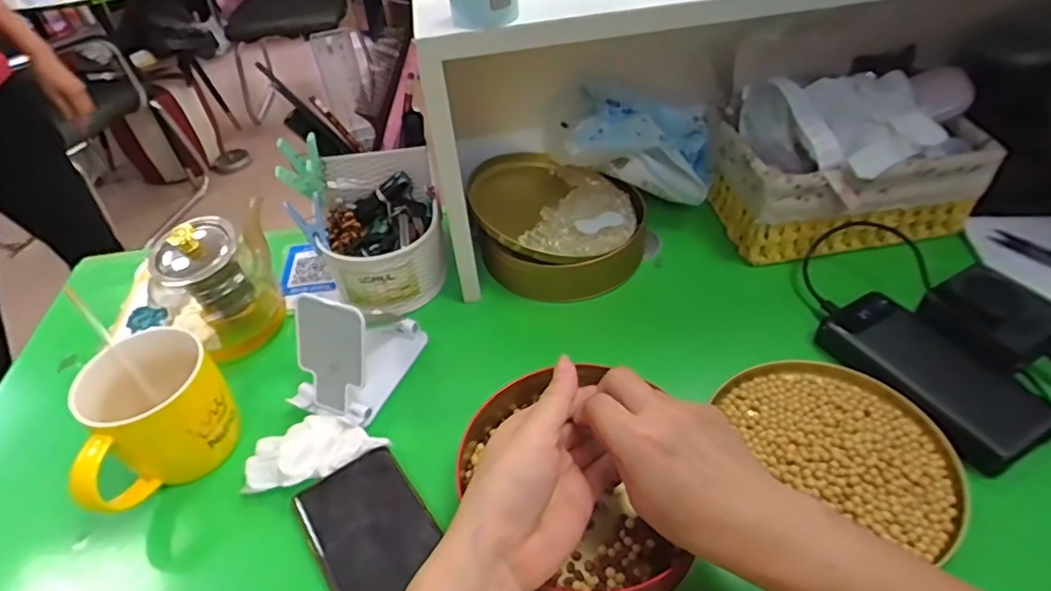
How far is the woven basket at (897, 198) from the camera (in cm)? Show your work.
Edge pixels: (709, 193), (986, 189)
True span ~ 27.8 cm
Span in the image = sqrt((986 - 709)**2 + (193 - 189)**2) = 277 px
Focal length ~ 590 px
Depth = focal length * true span / span in the image = 590 * 27.8 / 277 = 59.2 cm
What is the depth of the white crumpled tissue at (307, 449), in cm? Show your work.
Edge pixels: (241, 490), (365, 430)
True span ~ 10.4 cm
Span in the image = sqrt((365 - 241)**2 + (490 - 430)**2) = 138 px
Depth = focal length * true span / span in the image = 590 * 10.4 / 138 = 44.5 cm
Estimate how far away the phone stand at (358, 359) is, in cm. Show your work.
Edge pixels: (294, 307), (428, 339)
True span ~ 11.3 cm
Span in the image = sqrt((428 - 294)**2 + (339 - 307)**2) = 138 px
Depth = focal length * true span / span in the image = 590 * 11.3 / 138 = 48.3 cm
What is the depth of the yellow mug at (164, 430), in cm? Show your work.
Edge pixels: (138, 332), (137, 505)
True span ~ 12.6 cm
Span in the image = sqrt((138 - 137)**2 + (505 - 332)**2) = 173 px
Depth = focal length * true span / span in the image = 590 * 12.6 / 173 = 43.0 cm
